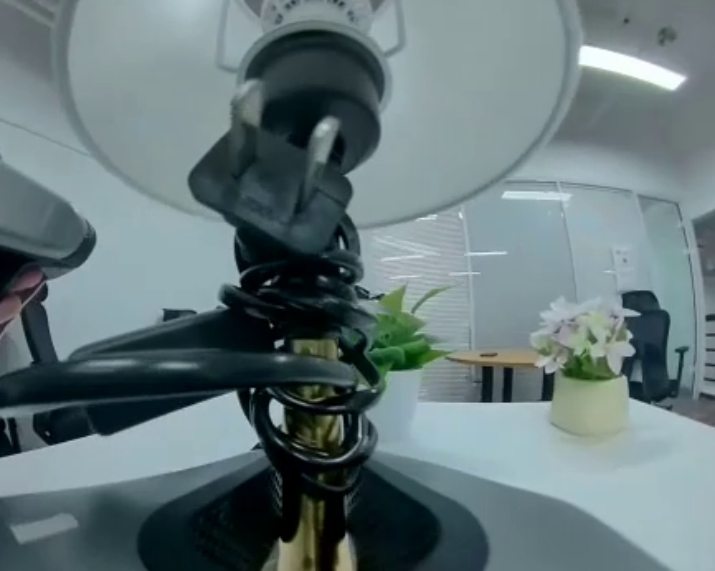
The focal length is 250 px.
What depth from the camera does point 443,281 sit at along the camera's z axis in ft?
7.428

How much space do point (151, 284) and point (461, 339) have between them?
2.614 metres

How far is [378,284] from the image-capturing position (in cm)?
239.4

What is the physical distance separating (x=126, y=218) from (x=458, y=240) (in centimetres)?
274.1

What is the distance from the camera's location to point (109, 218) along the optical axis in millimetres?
1258

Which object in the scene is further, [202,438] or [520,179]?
[520,179]

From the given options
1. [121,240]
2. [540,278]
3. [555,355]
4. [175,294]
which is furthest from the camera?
[540,278]

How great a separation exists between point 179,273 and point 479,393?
2811 mm

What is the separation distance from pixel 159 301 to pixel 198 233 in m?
0.769

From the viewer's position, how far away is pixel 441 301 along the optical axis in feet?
7.341

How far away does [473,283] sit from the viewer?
2.201 metres

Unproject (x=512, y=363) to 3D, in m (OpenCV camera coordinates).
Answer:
(0.815, 0.375, 1.166)

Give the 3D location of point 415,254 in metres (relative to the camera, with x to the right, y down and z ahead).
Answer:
(0.540, -0.291, 2.362)

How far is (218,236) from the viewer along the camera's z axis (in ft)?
7.532

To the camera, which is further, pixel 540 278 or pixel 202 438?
pixel 540 278

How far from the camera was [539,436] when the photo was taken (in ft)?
0.867

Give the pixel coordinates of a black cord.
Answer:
(269,413)

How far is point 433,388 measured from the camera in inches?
82.58
